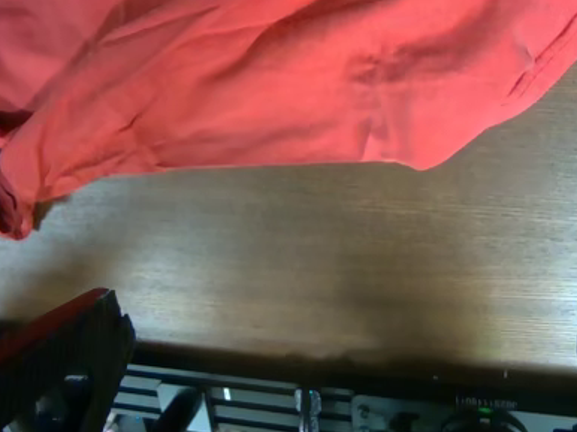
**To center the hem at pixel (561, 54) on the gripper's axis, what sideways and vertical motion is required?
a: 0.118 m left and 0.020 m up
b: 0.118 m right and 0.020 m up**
b

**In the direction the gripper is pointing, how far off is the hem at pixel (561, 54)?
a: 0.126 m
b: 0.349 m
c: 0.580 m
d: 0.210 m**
d

